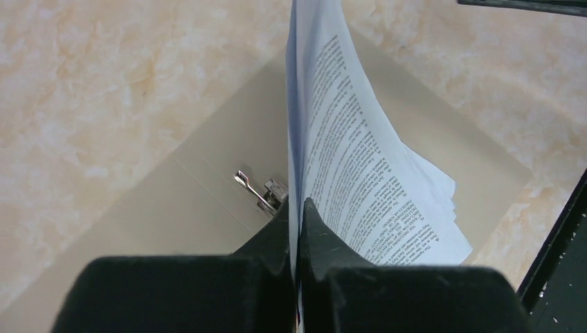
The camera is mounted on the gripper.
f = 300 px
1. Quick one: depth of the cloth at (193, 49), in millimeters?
I don't see any cloth in this image.
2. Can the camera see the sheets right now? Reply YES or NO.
YES.
